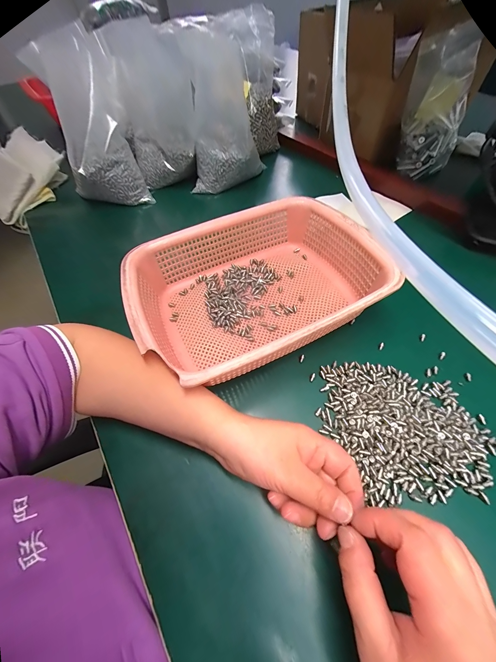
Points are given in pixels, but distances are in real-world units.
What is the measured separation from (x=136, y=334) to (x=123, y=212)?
1.441ft

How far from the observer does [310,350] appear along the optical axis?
0.306 meters

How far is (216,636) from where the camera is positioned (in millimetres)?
185

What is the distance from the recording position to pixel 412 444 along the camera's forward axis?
0.243 m

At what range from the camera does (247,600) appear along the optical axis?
0.195m

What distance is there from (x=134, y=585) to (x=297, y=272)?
383mm

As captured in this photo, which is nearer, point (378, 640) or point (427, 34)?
point (378, 640)

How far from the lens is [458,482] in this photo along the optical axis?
8.99 inches

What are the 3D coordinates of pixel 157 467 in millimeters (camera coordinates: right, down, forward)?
(-88, 133, 244)

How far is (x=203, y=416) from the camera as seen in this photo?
216mm

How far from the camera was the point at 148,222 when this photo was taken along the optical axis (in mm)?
585

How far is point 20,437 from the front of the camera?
192mm

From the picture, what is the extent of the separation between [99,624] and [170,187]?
65.2 centimetres

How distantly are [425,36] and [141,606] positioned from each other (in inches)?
29.83

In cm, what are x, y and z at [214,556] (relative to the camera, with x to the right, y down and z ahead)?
(-2.9, 19.3, 21.5)

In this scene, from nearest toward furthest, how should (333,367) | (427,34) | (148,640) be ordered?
(148,640) < (333,367) < (427,34)

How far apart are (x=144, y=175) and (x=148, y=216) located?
7.7 centimetres

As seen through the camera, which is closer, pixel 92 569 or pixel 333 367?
pixel 92 569

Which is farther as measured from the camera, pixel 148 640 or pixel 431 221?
pixel 431 221

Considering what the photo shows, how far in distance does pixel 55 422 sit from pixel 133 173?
0.485 metres

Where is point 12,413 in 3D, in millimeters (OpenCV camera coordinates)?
(-175, 61, 186)

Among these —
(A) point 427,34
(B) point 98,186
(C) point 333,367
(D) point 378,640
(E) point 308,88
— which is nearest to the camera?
(D) point 378,640

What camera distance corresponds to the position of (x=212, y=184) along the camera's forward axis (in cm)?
51.3
